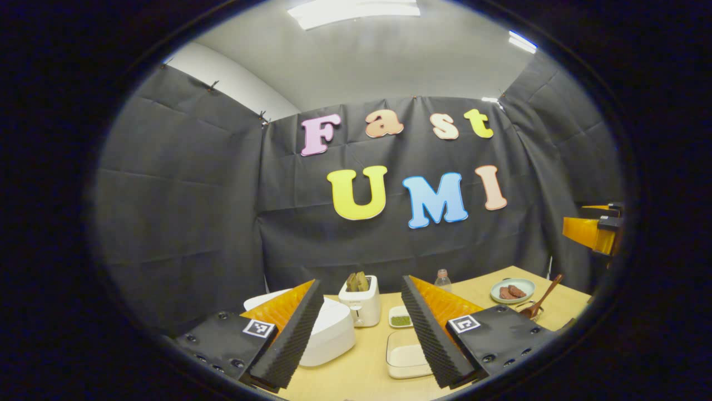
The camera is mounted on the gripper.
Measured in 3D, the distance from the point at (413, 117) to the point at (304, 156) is 791mm.
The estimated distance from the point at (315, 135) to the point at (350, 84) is 1960mm.
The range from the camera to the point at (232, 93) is 1329mm.
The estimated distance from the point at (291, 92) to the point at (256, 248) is 2831mm.
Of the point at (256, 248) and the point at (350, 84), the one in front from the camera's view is the point at (256, 248).
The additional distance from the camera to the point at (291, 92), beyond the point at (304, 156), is 1209mm.
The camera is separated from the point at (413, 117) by 1027mm.
